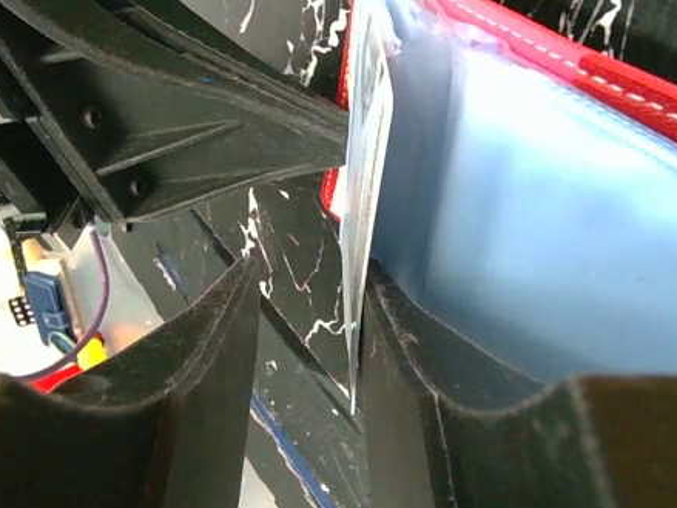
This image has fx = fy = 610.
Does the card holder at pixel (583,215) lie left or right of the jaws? The card holder at pixel (583,215)? right.
